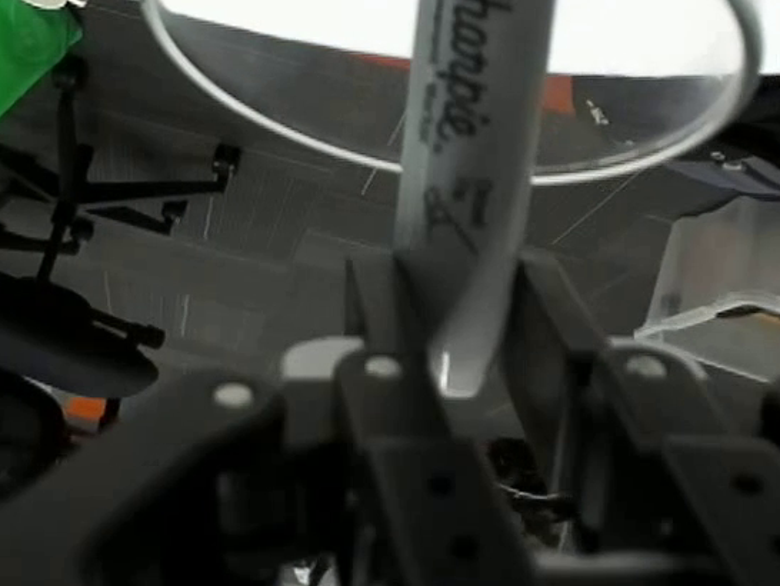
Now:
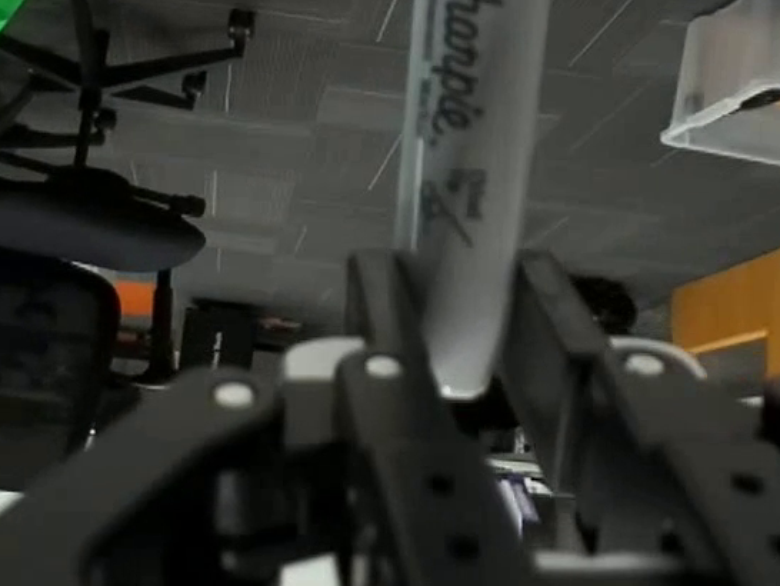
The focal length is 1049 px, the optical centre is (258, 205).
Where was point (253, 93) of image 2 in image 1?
[232, 228]
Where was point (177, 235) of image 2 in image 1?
[132, 364]
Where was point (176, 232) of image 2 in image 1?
[131, 361]
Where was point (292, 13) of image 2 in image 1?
[279, 155]
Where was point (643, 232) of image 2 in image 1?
hidden
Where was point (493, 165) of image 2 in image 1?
moved
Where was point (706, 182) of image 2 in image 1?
hidden
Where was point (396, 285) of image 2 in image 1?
on the gripper
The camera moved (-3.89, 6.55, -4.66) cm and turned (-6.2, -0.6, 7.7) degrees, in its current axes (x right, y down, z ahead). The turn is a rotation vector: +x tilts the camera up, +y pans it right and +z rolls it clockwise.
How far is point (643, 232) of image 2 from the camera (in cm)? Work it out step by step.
Same point in image 1: hidden, so can't triangulate
Depth ≈ 372.7 cm
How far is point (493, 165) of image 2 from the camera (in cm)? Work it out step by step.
Same point in image 1: it moved, so can't triangulate
Depth ≈ 15.2 cm
